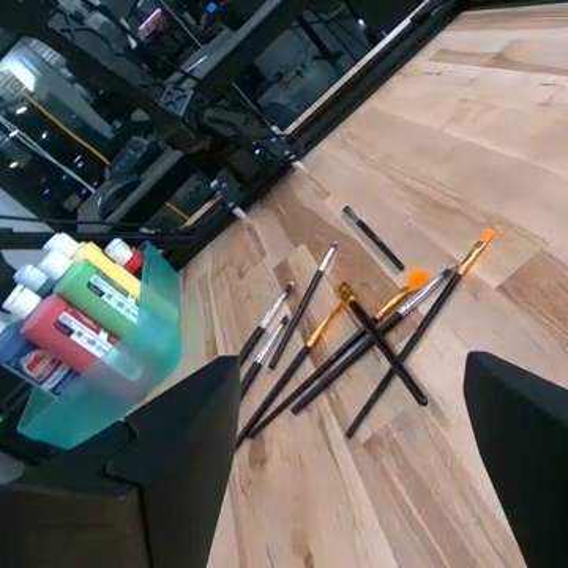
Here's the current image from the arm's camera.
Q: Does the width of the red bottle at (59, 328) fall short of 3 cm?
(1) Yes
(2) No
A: 2
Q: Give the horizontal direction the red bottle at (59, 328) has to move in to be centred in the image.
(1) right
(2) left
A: 1
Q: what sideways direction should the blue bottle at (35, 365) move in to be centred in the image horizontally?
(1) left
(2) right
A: 2
